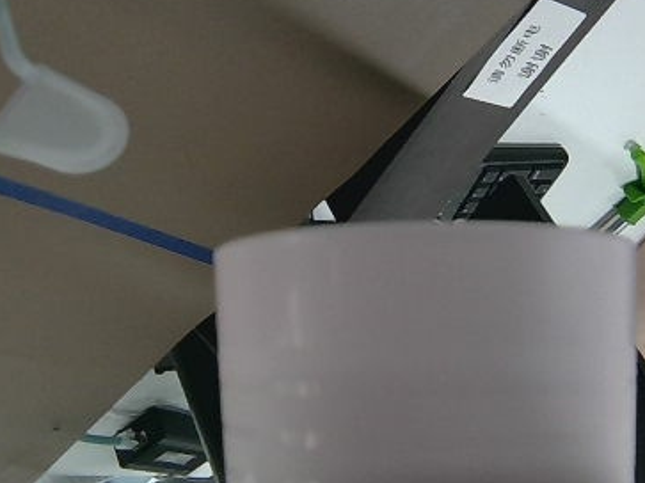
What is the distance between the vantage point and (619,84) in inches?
27.38

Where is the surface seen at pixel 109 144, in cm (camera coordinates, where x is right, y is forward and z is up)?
(-4.3, 16.6, 2.0)

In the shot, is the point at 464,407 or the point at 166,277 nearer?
the point at 464,407

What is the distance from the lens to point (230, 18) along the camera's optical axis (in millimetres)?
357

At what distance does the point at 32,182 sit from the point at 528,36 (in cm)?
30.2

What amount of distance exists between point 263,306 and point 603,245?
50 millimetres

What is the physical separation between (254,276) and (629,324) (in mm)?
58

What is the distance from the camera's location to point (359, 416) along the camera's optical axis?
113 millimetres

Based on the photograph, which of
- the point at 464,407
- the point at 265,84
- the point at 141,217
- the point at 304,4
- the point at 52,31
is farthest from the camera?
the point at 141,217

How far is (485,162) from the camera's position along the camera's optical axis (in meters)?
0.675

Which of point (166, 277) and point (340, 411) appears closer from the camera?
point (340, 411)

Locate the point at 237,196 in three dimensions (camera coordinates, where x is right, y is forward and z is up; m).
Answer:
(-0.047, 0.451, 0.025)

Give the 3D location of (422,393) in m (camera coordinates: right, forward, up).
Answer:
(0.013, 0.111, -0.020)

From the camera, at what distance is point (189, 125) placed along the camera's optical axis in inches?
15.60

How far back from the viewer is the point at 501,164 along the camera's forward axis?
686mm

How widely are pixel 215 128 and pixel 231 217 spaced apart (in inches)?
2.81

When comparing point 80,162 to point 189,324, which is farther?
point 189,324

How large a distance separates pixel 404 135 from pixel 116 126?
0.383 m

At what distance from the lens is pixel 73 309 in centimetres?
47.0

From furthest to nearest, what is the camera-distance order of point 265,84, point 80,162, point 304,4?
point 265,84 → point 304,4 → point 80,162

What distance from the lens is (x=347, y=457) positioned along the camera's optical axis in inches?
4.48

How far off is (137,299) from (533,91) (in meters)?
0.290

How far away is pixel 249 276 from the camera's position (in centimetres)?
12.6
